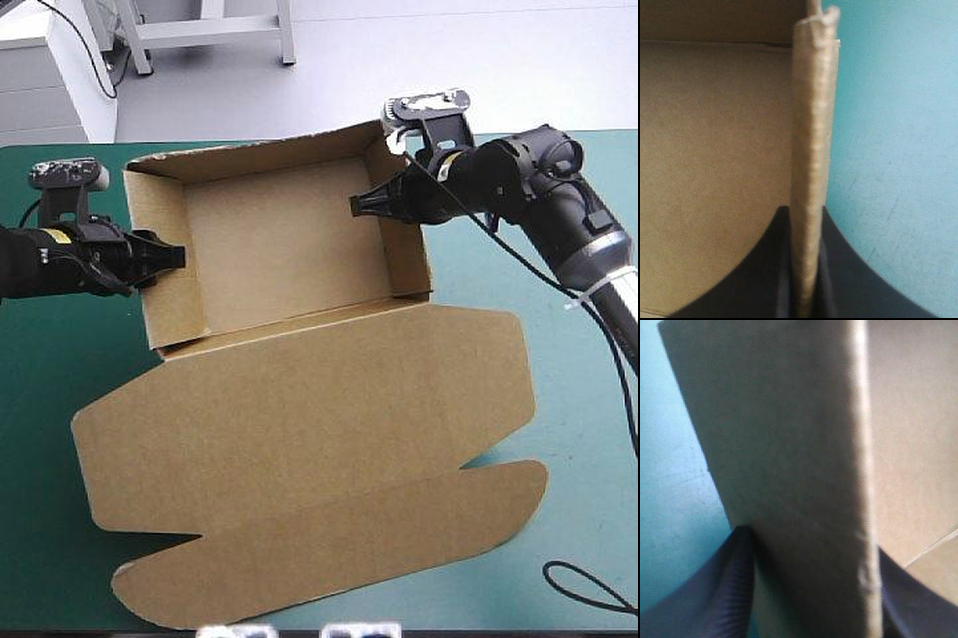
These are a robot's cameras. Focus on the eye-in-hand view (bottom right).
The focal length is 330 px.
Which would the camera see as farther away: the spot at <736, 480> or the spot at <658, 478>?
the spot at <658, 478>
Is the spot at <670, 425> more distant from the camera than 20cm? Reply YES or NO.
YES
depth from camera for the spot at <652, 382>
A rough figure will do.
35cm
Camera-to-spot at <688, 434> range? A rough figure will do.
35cm
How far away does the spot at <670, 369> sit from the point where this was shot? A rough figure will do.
36cm
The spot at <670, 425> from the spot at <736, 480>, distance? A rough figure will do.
27cm
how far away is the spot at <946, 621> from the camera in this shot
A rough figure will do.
6cm
